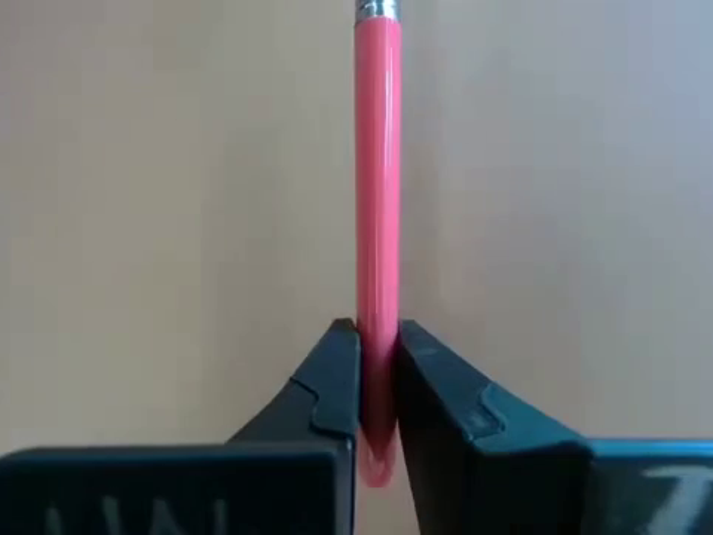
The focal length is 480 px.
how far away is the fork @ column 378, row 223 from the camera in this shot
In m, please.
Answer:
~0.094 meters
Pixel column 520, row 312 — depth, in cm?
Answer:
~12.9 centimeters
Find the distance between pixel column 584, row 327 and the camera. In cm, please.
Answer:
~12.5 centimeters
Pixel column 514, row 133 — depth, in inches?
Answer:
~5.3 inches
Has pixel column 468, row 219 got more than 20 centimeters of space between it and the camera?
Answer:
No
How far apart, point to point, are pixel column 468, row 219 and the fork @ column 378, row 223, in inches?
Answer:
~1.9 inches
